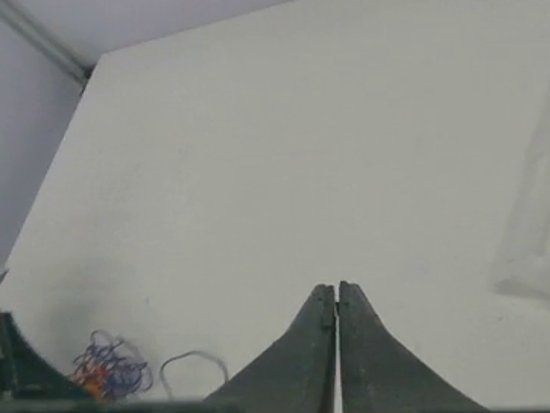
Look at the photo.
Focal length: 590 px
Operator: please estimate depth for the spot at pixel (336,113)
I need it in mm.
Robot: Depth: 647 mm.
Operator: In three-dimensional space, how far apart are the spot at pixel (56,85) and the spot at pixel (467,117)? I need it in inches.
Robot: I get 29.1 in.
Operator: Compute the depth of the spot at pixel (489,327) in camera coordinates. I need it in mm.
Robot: Around 442 mm.
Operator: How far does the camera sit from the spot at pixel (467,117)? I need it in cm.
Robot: 55.2 cm, roughly.
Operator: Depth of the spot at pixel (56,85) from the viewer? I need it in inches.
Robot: I'd say 40.9 in.
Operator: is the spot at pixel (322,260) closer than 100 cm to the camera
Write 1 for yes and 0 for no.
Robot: 1
